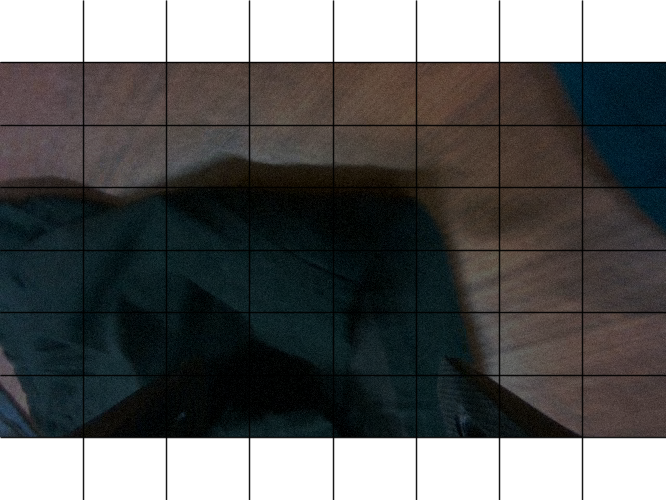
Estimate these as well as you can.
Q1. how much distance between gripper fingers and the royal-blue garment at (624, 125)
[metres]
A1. approximately 0.101 metres

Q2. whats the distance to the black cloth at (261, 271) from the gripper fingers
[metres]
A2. approximately 0.065 metres

